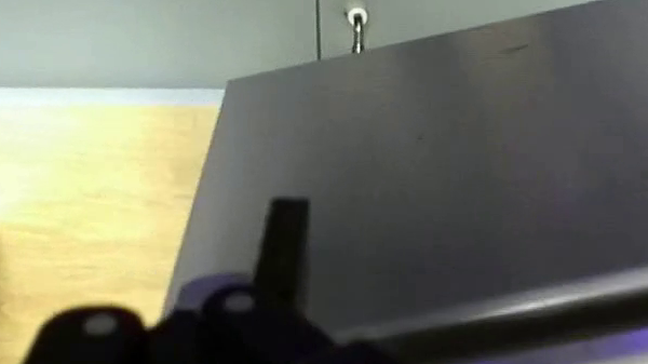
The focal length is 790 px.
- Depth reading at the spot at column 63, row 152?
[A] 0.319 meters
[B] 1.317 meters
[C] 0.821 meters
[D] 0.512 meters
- [D] 0.512 meters
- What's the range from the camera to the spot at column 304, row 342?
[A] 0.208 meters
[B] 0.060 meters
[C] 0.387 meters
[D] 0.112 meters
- [D] 0.112 meters
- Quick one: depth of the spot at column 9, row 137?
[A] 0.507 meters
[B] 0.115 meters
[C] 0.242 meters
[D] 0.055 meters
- [A] 0.507 meters
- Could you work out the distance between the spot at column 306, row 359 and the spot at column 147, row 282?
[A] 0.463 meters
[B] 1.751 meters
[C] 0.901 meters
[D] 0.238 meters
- [A] 0.463 meters
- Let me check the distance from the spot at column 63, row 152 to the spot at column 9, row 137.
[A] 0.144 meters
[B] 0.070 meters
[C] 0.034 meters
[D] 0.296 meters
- [C] 0.034 meters
